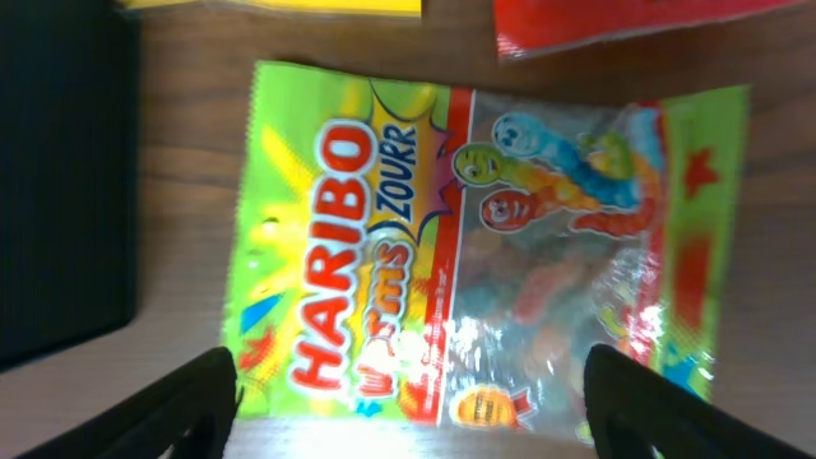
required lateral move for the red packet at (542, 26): right
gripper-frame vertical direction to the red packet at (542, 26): up
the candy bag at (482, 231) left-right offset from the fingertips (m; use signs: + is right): 0.03
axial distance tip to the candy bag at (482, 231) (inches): 3
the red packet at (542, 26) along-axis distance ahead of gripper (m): 0.11
